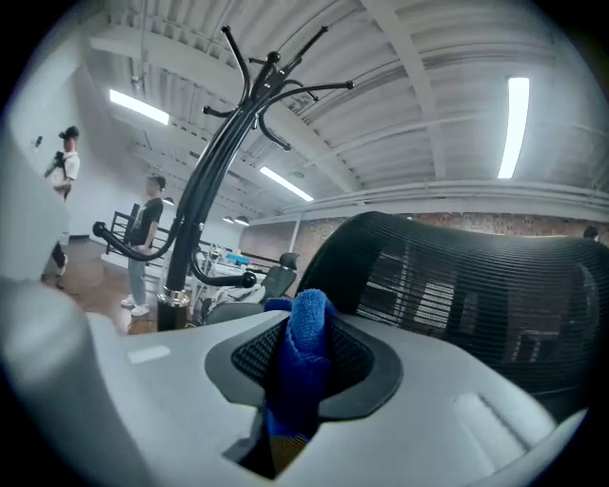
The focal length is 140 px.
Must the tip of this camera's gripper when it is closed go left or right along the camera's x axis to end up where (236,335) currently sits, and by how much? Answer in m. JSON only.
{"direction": "left", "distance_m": 0.028}

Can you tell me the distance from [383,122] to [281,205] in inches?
150.46

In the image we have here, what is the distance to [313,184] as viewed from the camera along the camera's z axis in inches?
127.86

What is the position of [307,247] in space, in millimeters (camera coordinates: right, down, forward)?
(25, 192, 3931)

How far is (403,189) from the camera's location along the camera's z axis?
2.06 meters

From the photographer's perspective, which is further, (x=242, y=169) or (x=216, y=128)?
(x=242, y=169)

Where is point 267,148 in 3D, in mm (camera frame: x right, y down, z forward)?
(-757, -1785, 2464)

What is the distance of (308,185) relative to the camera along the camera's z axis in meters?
3.37

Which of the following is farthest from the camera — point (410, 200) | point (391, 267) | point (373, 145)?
point (410, 200)

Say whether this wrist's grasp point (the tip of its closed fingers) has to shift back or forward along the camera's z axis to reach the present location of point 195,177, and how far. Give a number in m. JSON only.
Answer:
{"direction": "forward", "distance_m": 0.075}

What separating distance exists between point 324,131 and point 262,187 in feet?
8.00

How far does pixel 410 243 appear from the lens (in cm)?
11.2

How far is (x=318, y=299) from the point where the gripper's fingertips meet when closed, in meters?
0.02

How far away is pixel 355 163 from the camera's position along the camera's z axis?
2329mm

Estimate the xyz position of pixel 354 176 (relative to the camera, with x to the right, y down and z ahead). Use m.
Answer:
(0.949, -1.288, 2.661)

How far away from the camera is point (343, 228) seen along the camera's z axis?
121 millimetres

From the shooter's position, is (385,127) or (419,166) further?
(419,166)

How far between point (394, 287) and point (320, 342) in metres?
0.07

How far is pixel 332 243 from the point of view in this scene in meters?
0.12

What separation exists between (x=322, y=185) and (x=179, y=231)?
335.0cm

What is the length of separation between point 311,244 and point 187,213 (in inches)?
145.75

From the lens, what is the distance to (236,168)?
302.0 centimetres

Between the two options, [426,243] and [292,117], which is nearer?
[426,243]

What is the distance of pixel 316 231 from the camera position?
12.727 feet

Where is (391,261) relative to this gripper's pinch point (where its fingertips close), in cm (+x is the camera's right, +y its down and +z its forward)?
(7.8, -3.6, 0.3)

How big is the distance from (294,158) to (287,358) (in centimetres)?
305.6

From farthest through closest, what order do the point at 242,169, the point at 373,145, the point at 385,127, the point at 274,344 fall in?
the point at 242,169 > the point at 373,145 > the point at 385,127 > the point at 274,344
